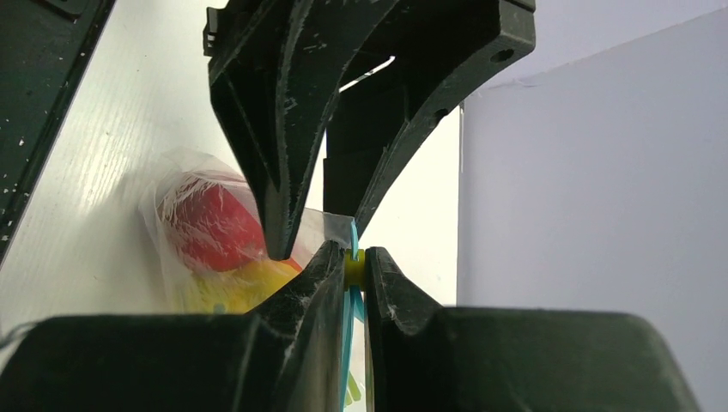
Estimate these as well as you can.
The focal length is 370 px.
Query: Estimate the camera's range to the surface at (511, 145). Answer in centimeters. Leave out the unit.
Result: 84.6
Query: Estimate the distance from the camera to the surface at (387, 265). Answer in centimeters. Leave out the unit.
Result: 11.2
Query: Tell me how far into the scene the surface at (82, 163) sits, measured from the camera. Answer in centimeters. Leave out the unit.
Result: 30.3
